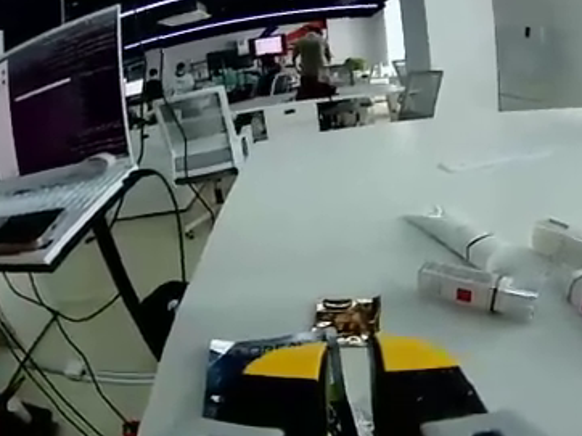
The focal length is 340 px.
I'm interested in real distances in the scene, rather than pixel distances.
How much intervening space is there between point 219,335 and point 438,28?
3.09 meters

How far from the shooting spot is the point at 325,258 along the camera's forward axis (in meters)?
0.42

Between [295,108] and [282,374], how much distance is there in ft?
8.26

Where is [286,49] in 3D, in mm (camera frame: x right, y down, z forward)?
(-141, -2761, 5122)

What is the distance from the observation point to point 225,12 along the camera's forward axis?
523.9 cm

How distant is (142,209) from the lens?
9.091ft

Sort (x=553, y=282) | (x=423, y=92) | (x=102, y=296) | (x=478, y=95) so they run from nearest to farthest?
(x=553, y=282) → (x=102, y=296) → (x=423, y=92) → (x=478, y=95)

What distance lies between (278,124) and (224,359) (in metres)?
2.35

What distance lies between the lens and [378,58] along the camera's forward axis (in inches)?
206.04

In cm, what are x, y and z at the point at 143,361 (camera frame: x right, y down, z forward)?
(-65.9, 62.7, 129.2)

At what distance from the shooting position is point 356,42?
523.0 centimetres

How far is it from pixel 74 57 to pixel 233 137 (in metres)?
1.58

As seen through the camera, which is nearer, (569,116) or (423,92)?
(569,116)

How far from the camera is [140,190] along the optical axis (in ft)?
8.77

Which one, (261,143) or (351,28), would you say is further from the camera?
(351,28)

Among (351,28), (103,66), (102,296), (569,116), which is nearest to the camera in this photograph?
(103,66)

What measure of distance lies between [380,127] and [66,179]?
95.6cm

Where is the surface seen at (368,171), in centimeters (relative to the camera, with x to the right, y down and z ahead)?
(16.5, -9.8, 70.2)

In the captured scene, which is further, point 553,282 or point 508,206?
point 508,206

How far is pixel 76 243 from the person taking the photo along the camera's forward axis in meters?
0.31

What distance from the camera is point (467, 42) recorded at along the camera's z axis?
248.9 centimetres

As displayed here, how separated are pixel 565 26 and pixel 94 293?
442.8 centimetres

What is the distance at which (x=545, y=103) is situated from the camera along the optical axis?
8.557ft
